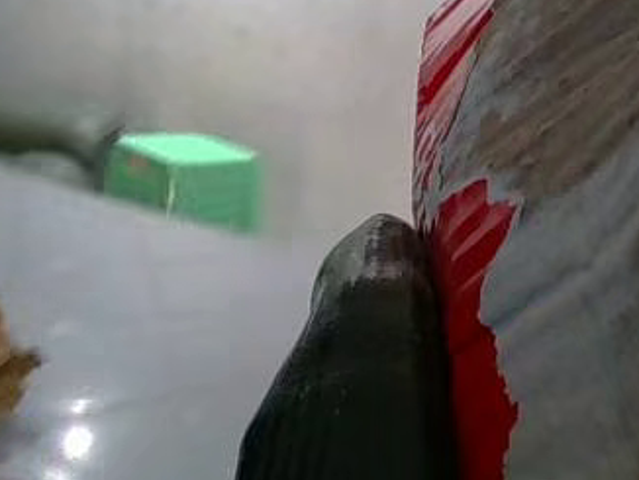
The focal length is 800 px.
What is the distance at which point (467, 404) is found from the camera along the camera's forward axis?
0.069 meters

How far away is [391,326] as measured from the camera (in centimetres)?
7.0

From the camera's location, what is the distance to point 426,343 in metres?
0.070

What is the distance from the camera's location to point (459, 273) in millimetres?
74

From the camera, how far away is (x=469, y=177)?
0.079 m

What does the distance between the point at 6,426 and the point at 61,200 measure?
0.465 meters

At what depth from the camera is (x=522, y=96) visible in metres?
0.077

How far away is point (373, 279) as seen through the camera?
74mm

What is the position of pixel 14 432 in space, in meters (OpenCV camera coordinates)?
(-0.158, 0.099, 0.427)

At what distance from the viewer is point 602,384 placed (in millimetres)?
65

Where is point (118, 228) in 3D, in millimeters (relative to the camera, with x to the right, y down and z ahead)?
(-204, -13, 822)

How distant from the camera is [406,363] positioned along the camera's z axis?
6.8 cm

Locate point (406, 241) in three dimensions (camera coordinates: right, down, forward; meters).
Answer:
(0.009, 0.000, 0.083)
